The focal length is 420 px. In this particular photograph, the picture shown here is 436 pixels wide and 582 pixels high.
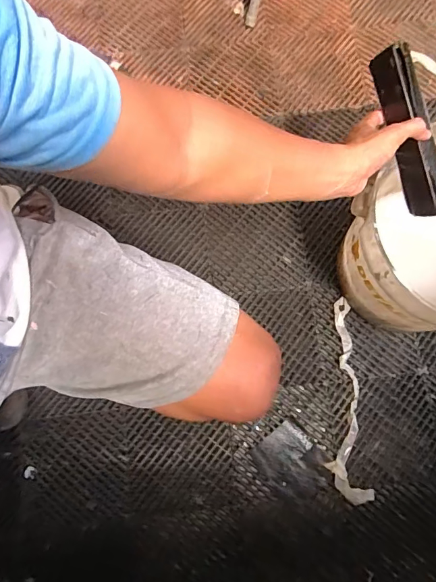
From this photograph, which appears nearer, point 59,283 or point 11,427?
point 59,283

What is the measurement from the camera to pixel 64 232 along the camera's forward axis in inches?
20.23

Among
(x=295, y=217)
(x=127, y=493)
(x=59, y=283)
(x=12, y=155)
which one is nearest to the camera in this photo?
(x=12, y=155)

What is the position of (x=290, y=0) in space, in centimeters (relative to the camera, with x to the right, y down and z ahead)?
(17.2, -69.1, 98.7)

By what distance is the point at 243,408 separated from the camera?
0.50 m

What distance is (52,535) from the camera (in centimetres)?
77.3

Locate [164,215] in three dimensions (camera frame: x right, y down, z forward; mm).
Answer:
(-116, -162, 895)

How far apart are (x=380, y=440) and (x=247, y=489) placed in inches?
10.86

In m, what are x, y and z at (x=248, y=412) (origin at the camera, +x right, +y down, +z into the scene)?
(0.036, 0.146, 0.499)

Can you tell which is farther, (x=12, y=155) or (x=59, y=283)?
(x=59, y=283)

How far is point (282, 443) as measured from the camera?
0.81m

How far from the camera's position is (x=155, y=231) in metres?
0.90

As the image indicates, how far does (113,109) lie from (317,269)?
2.208 feet

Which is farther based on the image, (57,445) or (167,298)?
(57,445)

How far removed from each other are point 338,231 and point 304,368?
0.30 metres

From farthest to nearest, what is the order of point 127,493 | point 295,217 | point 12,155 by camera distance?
point 295,217 > point 127,493 > point 12,155

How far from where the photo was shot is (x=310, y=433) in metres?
0.81

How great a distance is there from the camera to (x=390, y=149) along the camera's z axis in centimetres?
50.7

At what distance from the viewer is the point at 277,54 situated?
0.97 meters

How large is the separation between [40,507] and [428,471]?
2.431ft

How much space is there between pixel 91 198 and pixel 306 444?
2.214 ft

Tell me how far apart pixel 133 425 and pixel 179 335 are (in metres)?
0.41

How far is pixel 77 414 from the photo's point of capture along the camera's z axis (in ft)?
2.68
